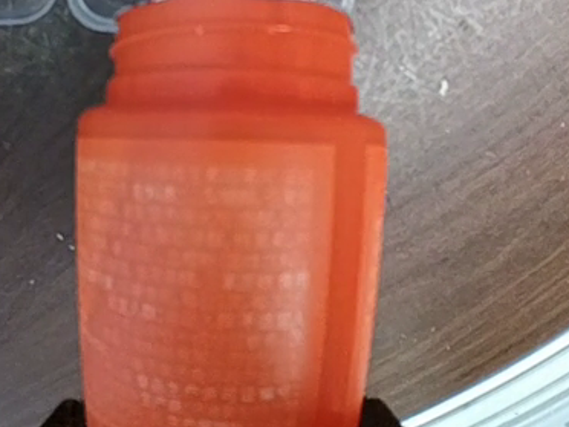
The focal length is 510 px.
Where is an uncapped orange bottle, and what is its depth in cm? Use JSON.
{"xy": [228, 239], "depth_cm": 6.4}
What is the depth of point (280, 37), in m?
0.069
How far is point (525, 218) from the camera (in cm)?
16.1
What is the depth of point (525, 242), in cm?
16.7
